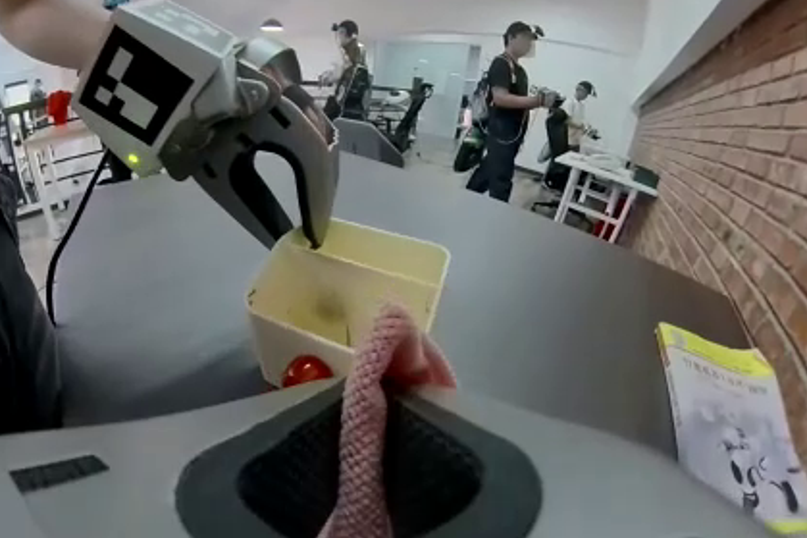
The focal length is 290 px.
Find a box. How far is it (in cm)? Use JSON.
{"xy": [366, 269], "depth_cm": 21.2}
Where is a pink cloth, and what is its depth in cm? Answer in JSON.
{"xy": [361, 486], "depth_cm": 7.3}
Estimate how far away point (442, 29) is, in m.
4.514
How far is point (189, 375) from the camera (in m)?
0.209
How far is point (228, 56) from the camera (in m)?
0.136
